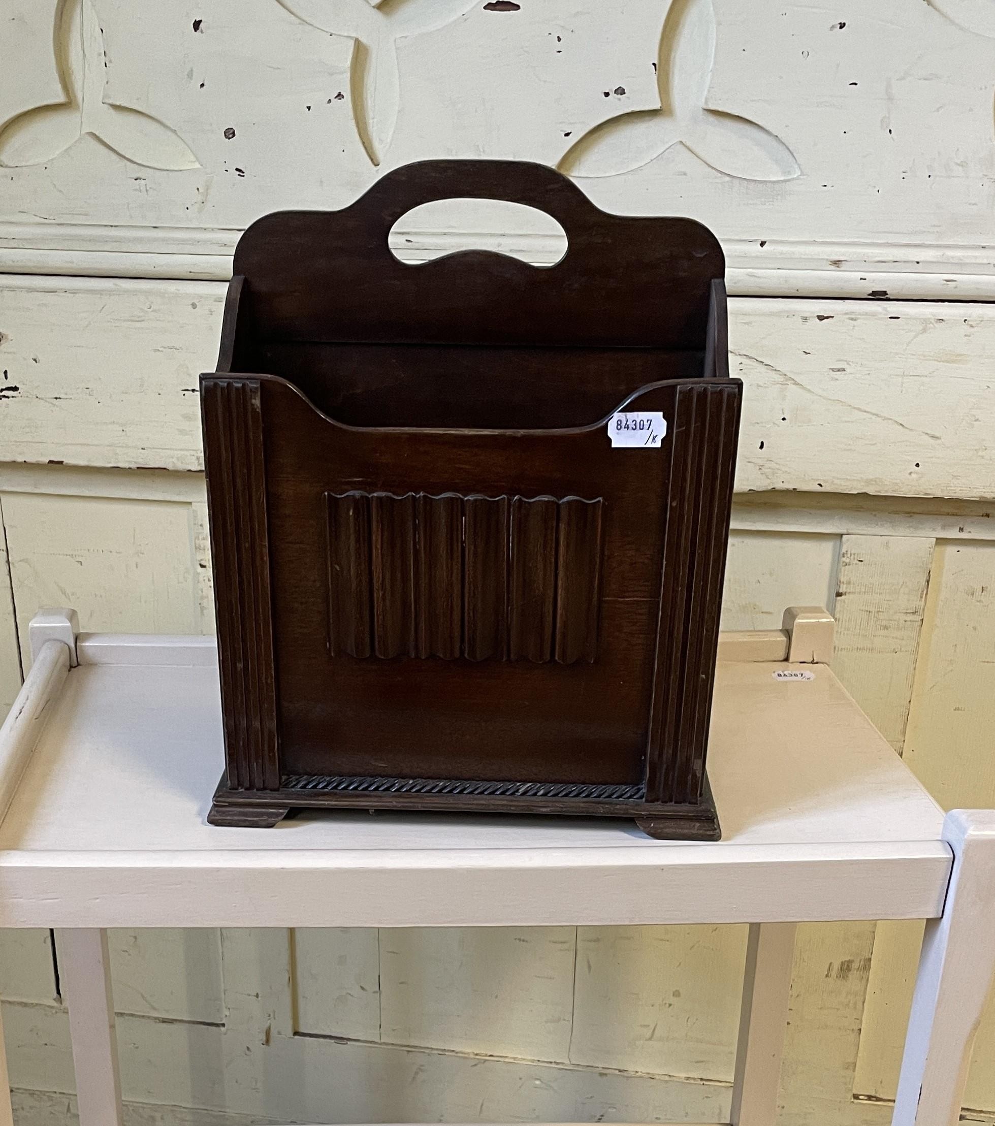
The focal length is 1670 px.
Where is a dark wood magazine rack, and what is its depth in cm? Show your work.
Location: (471, 510)
Edges: (465, 808), (471, 161)
Size in pixels = √((471 - 465)² + (808 - 161)²) = 647 px
Actual size ≈ 38.2 cm
Distance = focal length × actual size / size in pixels = 1670 × 38.2 / 647 = 98.6 cm
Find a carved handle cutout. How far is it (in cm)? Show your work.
Location: (480, 231)
Edges: (392, 226), (565, 233)
Size in pixels = √((565 - 392)² + (233 - 226)²) = 173 px
Actual size ≈ 13.8 cm
Distance = focal length × actual size / size in pixels = 1670 × 13.8 / 173 = 133.2 cm
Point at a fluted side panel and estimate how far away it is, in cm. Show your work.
Location: (694, 587)
Edges: (673, 800), (710, 384)
Size in pixels = √((710 - 673)² + (800 - 384)²) = 418 px
Actual size ≈ 23.8 cm
Distance = focal length × actual size / size in pixels = 1670 × 23.8 / 418 = 95.1 cm
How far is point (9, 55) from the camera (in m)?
1.31
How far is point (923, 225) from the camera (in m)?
1.29
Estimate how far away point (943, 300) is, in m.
1.31
